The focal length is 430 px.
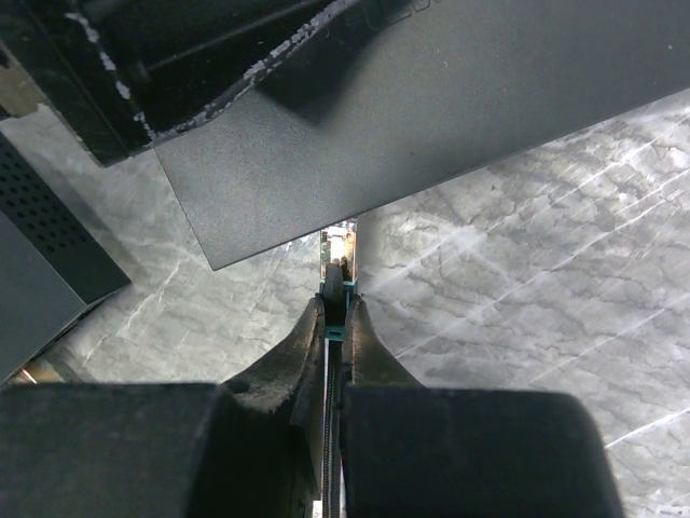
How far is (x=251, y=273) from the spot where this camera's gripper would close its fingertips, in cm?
3.8

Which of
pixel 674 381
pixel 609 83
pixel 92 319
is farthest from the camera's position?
pixel 92 319

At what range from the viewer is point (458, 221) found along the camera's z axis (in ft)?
0.482

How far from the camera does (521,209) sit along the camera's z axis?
143mm

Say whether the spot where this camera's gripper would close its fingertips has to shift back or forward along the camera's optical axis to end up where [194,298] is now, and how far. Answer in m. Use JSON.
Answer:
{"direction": "forward", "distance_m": 0.019}

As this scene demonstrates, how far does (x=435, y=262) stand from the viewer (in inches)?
5.98

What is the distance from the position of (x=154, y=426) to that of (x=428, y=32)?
0.364ft

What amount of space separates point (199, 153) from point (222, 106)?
5.6cm

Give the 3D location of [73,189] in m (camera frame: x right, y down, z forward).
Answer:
(-0.108, -0.026, 0.163)

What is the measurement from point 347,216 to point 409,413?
0.099 metres

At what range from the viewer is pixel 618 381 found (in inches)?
6.08

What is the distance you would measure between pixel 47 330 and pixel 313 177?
0.114 meters

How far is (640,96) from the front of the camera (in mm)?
109

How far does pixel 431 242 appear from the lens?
150mm

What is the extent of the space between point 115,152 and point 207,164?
61 mm

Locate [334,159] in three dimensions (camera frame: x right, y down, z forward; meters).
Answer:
(-0.005, -0.028, 0.122)

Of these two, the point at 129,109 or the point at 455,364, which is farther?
the point at 455,364

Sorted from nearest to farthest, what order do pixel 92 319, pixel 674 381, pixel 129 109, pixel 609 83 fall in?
1. pixel 129 109
2. pixel 609 83
3. pixel 674 381
4. pixel 92 319

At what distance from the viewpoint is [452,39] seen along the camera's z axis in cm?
10.9

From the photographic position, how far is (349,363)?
0.089m

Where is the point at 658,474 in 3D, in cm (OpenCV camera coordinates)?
(11.8, 8.4, 16.2)

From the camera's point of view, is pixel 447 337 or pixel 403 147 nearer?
pixel 403 147

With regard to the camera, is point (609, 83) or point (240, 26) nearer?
point (240, 26)

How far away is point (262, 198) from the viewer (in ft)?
0.423

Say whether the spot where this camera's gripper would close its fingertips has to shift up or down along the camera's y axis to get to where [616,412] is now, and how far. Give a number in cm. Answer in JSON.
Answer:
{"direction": "down", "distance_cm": 4.0}

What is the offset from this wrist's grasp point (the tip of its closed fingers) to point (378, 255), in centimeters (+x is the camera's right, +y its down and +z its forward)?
(1.5, -1.9, 0.5)

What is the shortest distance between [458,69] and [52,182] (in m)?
0.156
